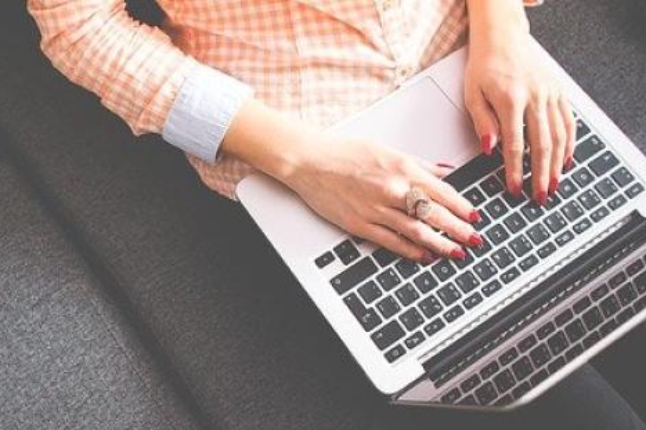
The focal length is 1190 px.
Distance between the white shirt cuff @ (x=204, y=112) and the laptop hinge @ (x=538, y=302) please It's about 329 mm.
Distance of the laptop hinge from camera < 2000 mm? Yep.
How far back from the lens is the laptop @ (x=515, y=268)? Roughly 999 mm from the viewpoint.
